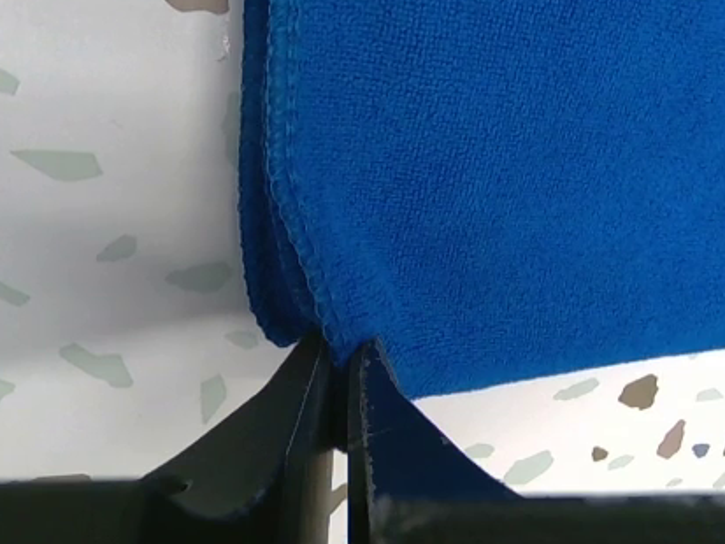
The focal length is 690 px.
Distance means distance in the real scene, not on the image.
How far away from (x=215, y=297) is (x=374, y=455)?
8.3 centimetres

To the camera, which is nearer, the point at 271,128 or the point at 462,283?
the point at 271,128

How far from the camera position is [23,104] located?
121mm

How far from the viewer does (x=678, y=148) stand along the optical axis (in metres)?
0.17

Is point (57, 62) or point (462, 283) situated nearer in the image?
point (57, 62)

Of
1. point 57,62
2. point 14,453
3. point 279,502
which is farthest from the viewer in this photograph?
point 14,453

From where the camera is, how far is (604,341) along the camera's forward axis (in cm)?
18.9

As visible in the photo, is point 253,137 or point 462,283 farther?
point 462,283

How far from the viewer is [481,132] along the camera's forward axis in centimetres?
14.4

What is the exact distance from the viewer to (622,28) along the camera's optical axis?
0.14 metres

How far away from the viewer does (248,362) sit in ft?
0.56

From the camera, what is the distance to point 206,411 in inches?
6.87

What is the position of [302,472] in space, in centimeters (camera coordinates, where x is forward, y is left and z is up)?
(8.1, 0.7, -2.3)

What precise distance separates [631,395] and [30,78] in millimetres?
206

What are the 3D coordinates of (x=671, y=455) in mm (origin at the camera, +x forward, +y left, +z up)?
(268, -121, -72)

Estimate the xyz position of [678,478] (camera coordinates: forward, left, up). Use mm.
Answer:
(280, -129, -84)

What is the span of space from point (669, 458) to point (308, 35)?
0.23 m

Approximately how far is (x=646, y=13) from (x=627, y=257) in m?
0.06

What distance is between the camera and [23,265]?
13.8 cm

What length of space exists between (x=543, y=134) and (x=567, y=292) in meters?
0.04

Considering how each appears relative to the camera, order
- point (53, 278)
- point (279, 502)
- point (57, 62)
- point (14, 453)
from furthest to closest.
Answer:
point (14, 453) → point (53, 278) → point (57, 62) → point (279, 502)

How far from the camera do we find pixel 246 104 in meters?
0.13
